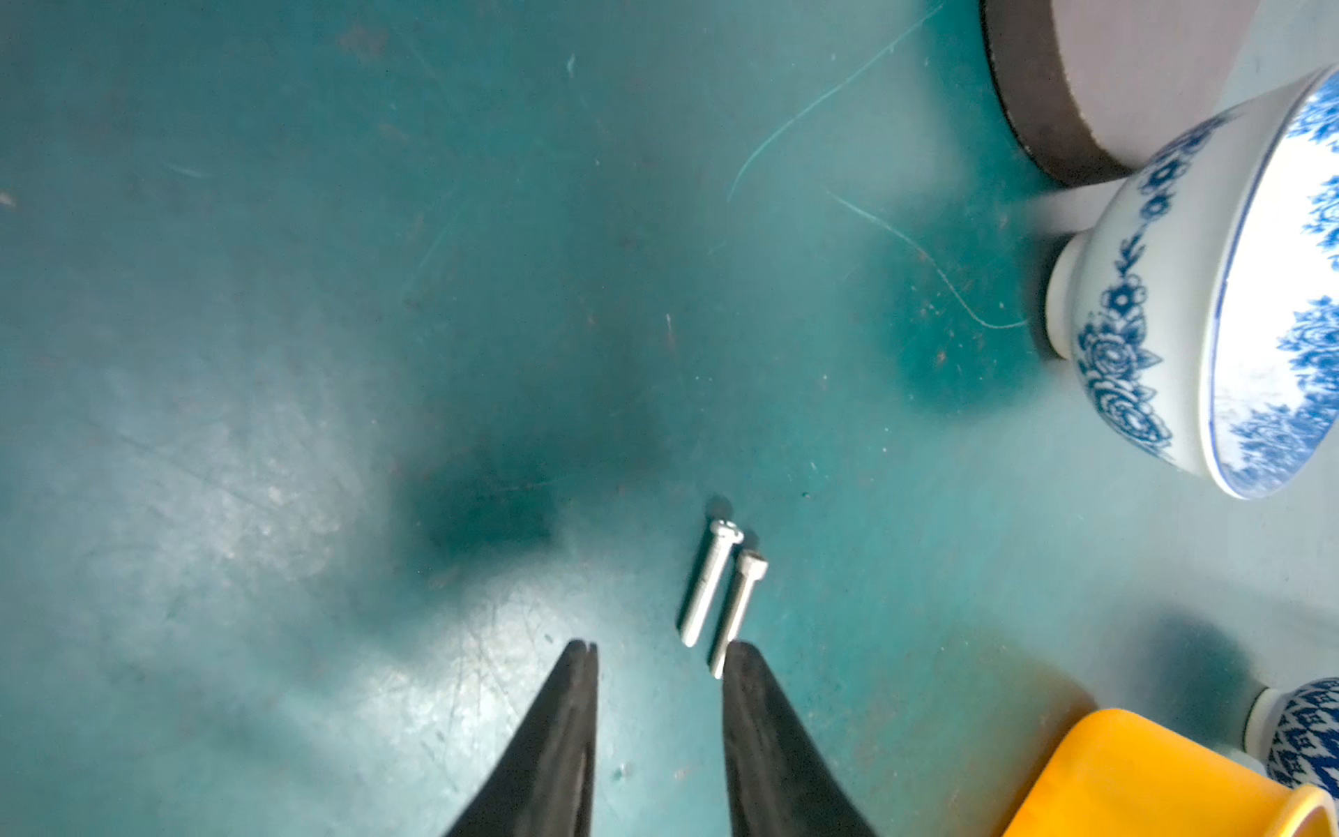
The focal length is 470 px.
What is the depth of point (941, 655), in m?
0.176
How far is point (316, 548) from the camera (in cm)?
9.3
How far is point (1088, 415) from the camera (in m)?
0.195
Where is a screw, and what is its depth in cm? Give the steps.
Position in the image: (727, 536)
Endpoints: (694, 644), (729, 521)
Apparent span = √((729 − 694)² + (644 − 521)²) = 128 px
Actual span ≈ 3.4 cm
Distance from the camera = focal length × actual span / apparent span = 470 × 3.4 / 128 = 12.5 cm
